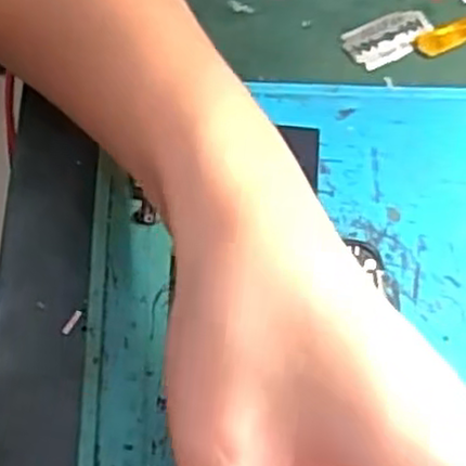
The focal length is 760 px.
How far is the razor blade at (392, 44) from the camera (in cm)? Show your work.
Edge pixels: (348, 57), (429, 21)
Real span ~ 3.9 cm
Span in pixels = sqrt((429 - 348)**2 + (57 - 21)**2) = 89 px
Depth = focal length * real span / span in pixels = 760 * 3.9 / 89 = 33.3 cm
